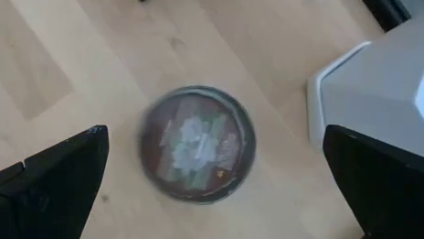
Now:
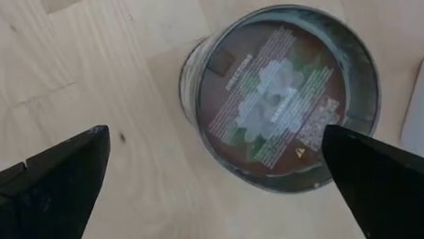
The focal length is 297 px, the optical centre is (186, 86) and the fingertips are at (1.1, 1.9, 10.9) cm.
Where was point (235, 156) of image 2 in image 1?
[179, 188]
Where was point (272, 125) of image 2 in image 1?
[197, 161]
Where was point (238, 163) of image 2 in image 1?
[183, 192]
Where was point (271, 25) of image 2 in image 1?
[180, 97]
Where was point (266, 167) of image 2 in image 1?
[201, 189]
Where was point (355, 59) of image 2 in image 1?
[236, 105]
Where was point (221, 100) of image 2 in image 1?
[159, 154]
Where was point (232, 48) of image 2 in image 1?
[157, 119]
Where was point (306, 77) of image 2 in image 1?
[211, 124]
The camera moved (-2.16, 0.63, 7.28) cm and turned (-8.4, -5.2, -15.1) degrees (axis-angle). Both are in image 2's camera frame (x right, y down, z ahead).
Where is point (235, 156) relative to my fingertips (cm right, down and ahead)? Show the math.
In image 1: (179, 188)
Lens distortion: small
Corrected for the turn = (179, 188) rotated by (8.4, 5.2, 15.1) degrees = (186, 140)
Parallax in x = 186 - 235 = -49 px
Pixels from centre = 186 - 186 = 0 px
Depth = (focal length · move right - pixels from centre · move ahead) / parallax = (297 · (-2.16) - 0 · 7.28) / (-49) = (-641.52 - 0) / (-49) = -641.52 / (-49) = 13.1 cm
Right of the camera = (x - centre x) · depth / focal length = (235 - 186) · 13.1 / 297 = 2.2 cm
Down from the camera = (y - centre y) · depth / focal length = (156 - 86) · 13.1 / 297 = 3.1 cm
From the fingertips = (right, down, depth) - fingertips = (2.2, 3.1, 13.1) - (1.1, 1.9, 10.9) = (1.1, 1.2, 2.2) cm
Between the fingers? no
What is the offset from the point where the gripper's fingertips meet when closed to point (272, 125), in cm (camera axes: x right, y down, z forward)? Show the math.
In image 1: (197, 161)
Lens distortion: small
Corrected for the turn = (197, 161) rotated by (8.4, 5.2, 15.1) degrees = (209, 120)
Parallax in x = 209 - 272 = -63 px
Pixels from centre = 209 - 186 = 23 px
Depth = (focal length · move right - pixels from centre · move ahead) / parallax = (297 · (-2.16) - 23 · 7.28) / (-63) = (-641.52 - 167.44) / (-63) = -808.96 / (-63) = 12.8 cm
Right of the camera = (x - centre x) · depth / focal length = (272 - 186) · 12.8 / 297 = 3.7 cm
Down from the camera = (y - centre y) · depth / focal length = (125 - 86) · 12.8 / 297 = 1.7 cm
From the fingertips = (right, down, depth) - fingertips = (3.7, 1.7, 12.8) - (1.1, 1.9, 10.9) = (2.6, -0.2, 1.9) cm
Between the fingers? no
